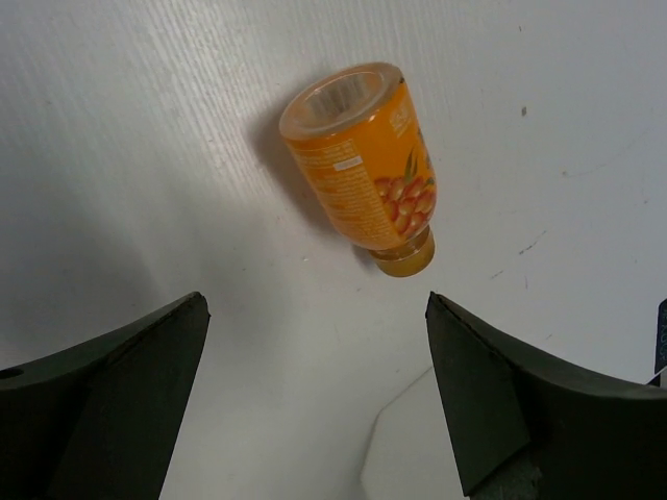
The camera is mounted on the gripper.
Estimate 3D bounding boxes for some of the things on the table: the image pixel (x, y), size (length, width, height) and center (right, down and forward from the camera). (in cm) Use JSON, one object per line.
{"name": "orange plastic bottle", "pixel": [354, 134], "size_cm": [11.7, 5.8, 7.3], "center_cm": [1.7, -3.1, 21.9]}

